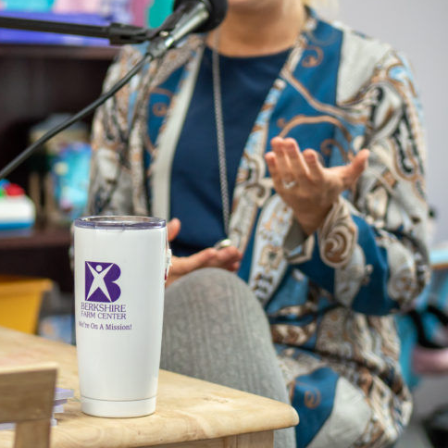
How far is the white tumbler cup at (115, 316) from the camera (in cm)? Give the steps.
Edges: (121, 215), (121, 418)
Physical size ≈ 18.4 cm
Size in pixels = 418 - 215 = 203 px
Focal length ≈ 1720 px
Depth = focal length × physical size / size in pixels = 1720 × 18.4 / 203 = 155.9 cm
